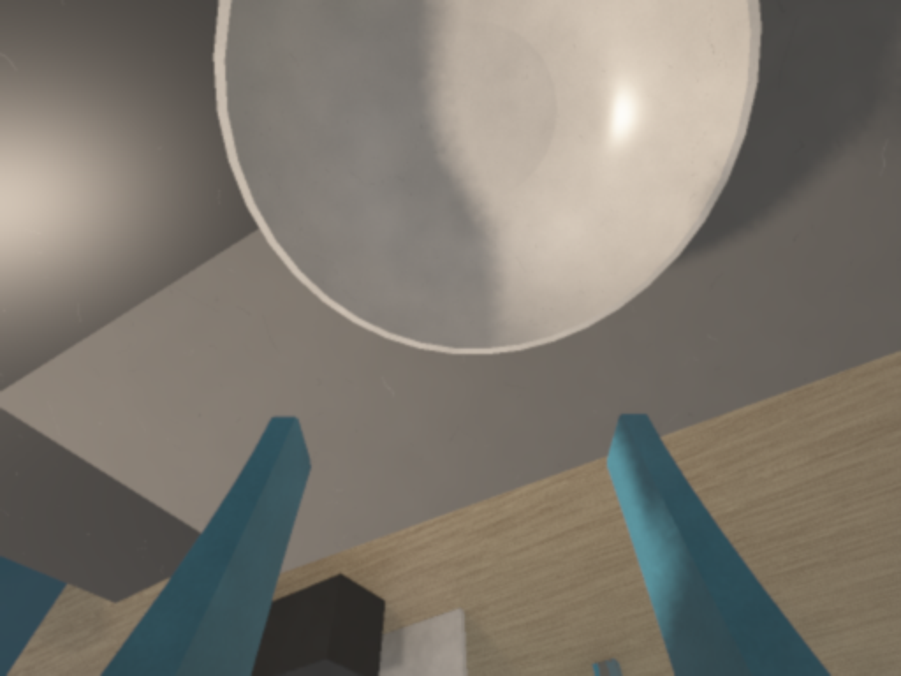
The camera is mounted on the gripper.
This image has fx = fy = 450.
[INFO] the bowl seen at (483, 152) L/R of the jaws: right
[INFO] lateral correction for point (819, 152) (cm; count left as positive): -16.8
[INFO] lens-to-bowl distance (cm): 19.8
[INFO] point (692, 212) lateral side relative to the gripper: right
